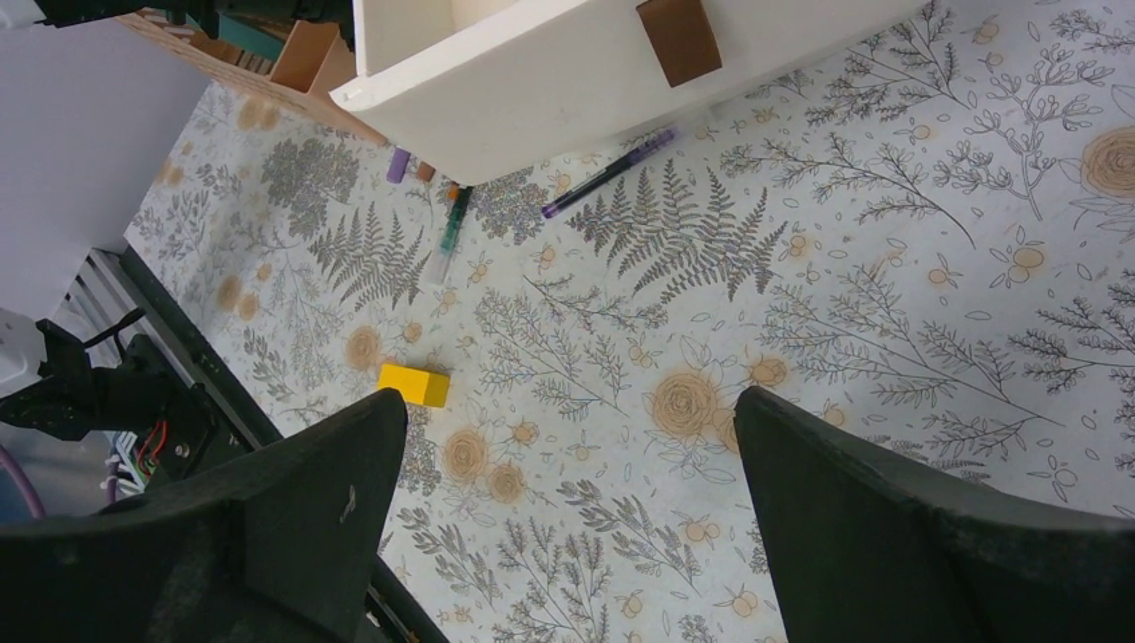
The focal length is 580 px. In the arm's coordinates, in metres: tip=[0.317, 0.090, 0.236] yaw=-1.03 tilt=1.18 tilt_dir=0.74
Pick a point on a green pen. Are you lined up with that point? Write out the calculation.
Green pen: pixel (455, 221)
Spot straight below the gripper: (742, 446)
Error right in the image ≈ -0.217 m
Error up in the image ≈ 0.189 m
Image right, in the arm's axes = (cos(yaw), sin(yaw)) = (cos(-1.03), sin(-1.03)) = (0.515, -0.857)
Image up, in the arm's axes = (-sin(yaw), cos(yaw)) = (0.857, 0.515)
Move = error right * image right + error up * image up = -0.217 * (0.515, -0.857) + 0.189 * (0.857, 0.515) = (0.050, 0.283) m
New position = tip + move = (0.317, 0.090) + (0.050, 0.283) = (0.367, 0.373) m
Distance to move = sqrt(0.050^2 + 0.283^2) = 0.287 m
Lined up (within 0.02 m)? 0.287 >= 0.02, so no
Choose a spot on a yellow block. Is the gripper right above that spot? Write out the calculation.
Yellow block: pixel (414, 383)
Spot straight below the gripper: (742, 446)
Error right in the image ≈ -0.235 m
Error up in the image ≈ 0.052 m
Image right, in the arm's axes = (cos(yaw), sin(yaw)) = (cos(-1.03), sin(-1.03)) = (0.515, -0.857)
Image up, in the arm's axes = (-sin(yaw), cos(yaw)) = (0.857, 0.515)
Move = error right * image right + error up * image up = -0.235 * (0.515, -0.857) + 0.052 * (0.857, 0.515) = (-0.076, 0.228) m
New position = tip + move = (0.317, 0.090) + (-0.076, 0.228) = (0.241, 0.318) m
Distance to move = sqrt((-0.076)^2 + 0.228^2) = 0.240 m
Lined up (within 0.02 m)? 0.240 >= 0.02, so no
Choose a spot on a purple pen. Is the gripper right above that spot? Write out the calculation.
Purple pen: pixel (608, 173)
Spot straight below the gripper: (742, 446)
Error right in the image ≈ -0.080 m
Error up in the image ≈ 0.199 m
Image right, in the arm's axes = (cos(yaw), sin(yaw)) = (cos(-1.03), sin(-1.03)) = (0.515, -0.857)
Image up, in the arm's axes = (-sin(yaw), cos(yaw)) = (0.857, 0.515)
Move = error right * image right + error up * image up = -0.080 * (0.515, -0.857) + 0.199 * (0.857, 0.515) = (0.129, 0.171) m
New position = tip + move = (0.317, 0.090) + (0.129, 0.171) = (0.446, 0.261) m
Distance to move = sqrt(0.129^2 + 0.171^2) = 0.214 m
Lined up (within 0.02 m)? 0.214 >= 0.02, so no
